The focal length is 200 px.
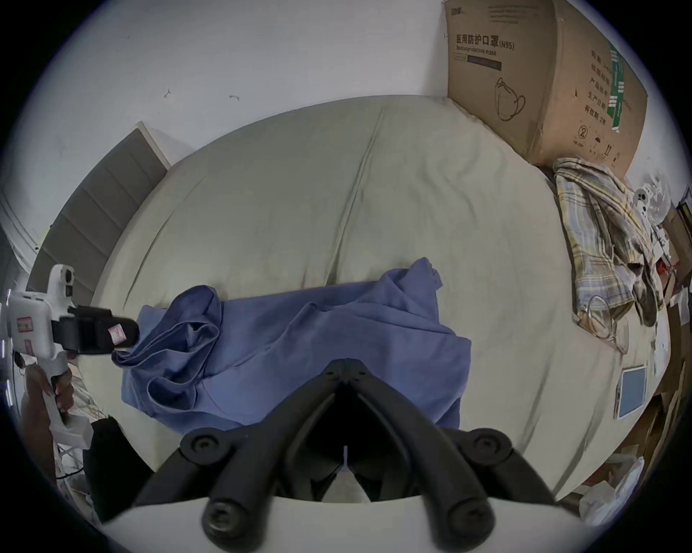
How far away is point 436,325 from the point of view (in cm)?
16.9

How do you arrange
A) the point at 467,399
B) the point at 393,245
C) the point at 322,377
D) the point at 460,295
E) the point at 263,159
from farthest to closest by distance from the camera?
1. the point at 263,159
2. the point at 393,245
3. the point at 460,295
4. the point at 467,399
5. the point at 322,377

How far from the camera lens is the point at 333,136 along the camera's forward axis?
0.415 metres

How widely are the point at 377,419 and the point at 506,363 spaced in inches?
6.68

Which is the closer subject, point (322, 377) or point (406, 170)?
point (322, 377)

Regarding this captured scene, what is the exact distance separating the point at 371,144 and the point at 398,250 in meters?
0.277

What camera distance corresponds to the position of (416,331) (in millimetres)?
167

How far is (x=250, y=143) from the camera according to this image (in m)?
0.523

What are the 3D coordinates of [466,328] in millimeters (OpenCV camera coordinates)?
(117, 50, 172)

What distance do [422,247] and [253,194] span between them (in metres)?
0.312

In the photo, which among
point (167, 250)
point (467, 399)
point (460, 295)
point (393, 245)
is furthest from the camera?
point (167, 250)

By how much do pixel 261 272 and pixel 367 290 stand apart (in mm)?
135

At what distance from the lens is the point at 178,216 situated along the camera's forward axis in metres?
0.383

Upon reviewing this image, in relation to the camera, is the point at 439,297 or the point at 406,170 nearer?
the point at 439,297

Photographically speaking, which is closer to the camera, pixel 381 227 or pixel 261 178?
pixel 381 227

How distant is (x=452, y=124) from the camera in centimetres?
39.8

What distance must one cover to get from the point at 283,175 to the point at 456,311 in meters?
0.366

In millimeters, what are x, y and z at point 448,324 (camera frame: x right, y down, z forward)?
(98, 46, 178)

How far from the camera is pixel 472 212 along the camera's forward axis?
0.783 feet

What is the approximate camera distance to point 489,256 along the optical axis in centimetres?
20.3

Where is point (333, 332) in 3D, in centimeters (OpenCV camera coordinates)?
(-1.1, 4.9, 17.6)

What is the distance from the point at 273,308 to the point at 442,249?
0.659 ft

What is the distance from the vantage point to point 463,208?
24.4cm
